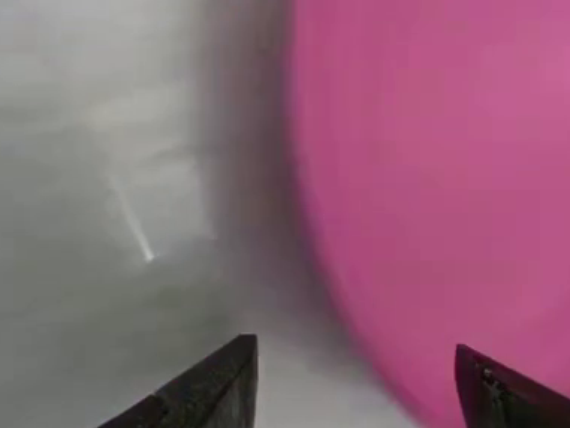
How far forward is the pink plate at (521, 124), measured from the fingertips along where the gripper points?
Options: 11.7 cm | 7.7 cm
7.7 cm
Is the pink plate on the left or right of the gripper as seen in the photo?
Options: left | right
right
Determine the vertical component, in the gripper camera image, of the pink plate's offset from the gripper's pointing line.
Options: up 4.4 cm | down 4.4 cm
up 4.4 cm
